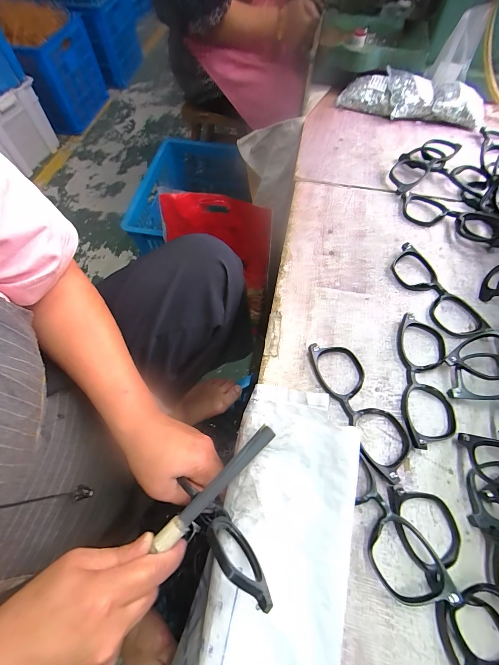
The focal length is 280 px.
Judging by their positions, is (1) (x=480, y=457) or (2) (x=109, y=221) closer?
(1) (x=480, y=457)

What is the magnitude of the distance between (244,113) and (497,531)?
108.5 centimetres

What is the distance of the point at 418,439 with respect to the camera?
0.26 metres

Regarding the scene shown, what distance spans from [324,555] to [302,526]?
0.077ft

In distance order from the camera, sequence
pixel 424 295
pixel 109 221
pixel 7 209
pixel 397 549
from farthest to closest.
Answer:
pixel 109 221
pixel 424 295
pixel 397 549
pixel 7 209

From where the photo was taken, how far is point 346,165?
0.45 metres

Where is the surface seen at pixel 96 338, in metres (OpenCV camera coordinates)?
(-0.156, 0.006, 0.287)

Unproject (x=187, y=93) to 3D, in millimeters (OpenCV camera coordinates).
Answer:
(-201, -779, 919)

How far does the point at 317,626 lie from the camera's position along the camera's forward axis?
206mm

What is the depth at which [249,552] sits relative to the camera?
22.2 cm

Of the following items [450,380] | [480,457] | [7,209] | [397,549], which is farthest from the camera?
[450,380]

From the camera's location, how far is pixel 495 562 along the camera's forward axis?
0.23 m

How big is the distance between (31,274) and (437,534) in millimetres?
400

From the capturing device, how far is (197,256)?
0.31 meters

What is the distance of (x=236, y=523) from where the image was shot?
23.9cm

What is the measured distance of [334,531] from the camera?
0.739 feet

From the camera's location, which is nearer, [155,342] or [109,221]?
[155,342]

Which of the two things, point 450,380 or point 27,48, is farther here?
point 27,48

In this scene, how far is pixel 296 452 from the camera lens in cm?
25.6

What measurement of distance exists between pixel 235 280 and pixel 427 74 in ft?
1.77

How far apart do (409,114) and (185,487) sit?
0.67m

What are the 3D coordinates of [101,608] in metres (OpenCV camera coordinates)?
(-0.090, 0.168, 0.171)

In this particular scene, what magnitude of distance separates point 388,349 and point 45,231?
342 mm
